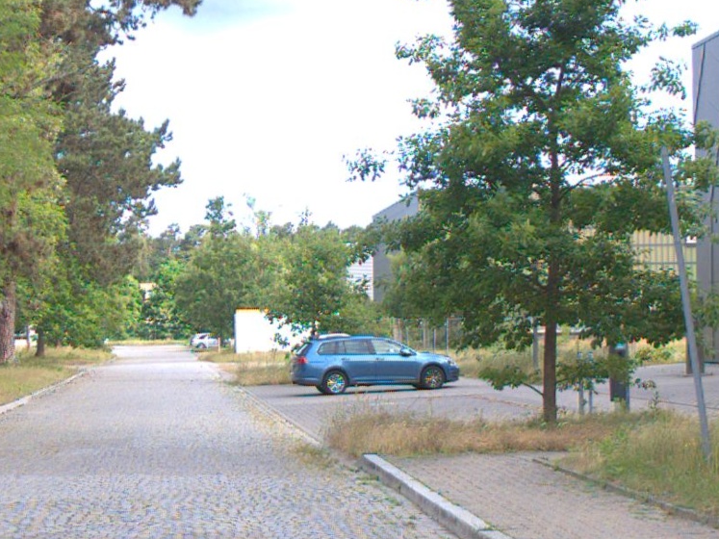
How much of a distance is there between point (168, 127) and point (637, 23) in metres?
42.5

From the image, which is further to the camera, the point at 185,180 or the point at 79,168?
the point at 185,180

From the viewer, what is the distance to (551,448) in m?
18.9

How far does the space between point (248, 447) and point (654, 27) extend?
25.5 feet

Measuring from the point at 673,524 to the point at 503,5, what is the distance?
10095 mm

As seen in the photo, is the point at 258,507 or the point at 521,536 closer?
the point at 521,536

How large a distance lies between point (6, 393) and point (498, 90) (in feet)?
72.0

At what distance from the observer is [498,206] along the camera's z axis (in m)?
19.2

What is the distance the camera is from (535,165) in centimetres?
2062

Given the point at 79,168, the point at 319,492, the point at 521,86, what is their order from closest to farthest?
1. the point at 319,492
2. the point at 521,86
3. the point at 79,168

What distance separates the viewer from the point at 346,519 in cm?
1334

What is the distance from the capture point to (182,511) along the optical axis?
13.6 m

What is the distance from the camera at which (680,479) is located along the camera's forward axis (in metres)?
13.4

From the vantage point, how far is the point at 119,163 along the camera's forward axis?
184ft

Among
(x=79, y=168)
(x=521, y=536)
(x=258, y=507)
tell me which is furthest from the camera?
(x=79, y=168)

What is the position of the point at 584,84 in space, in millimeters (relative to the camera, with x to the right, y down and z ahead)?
(2965, -2339, 21177)

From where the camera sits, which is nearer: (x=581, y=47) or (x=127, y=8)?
(x=581, y=47)

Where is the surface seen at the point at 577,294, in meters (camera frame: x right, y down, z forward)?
(2.79, 0.31, 20.48)

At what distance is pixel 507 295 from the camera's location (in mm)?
22771

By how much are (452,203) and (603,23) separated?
2.92m

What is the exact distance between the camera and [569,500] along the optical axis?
1358cm

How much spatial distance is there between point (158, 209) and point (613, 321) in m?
48.1

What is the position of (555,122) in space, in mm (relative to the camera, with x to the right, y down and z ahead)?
(2539, -1825, 20781)
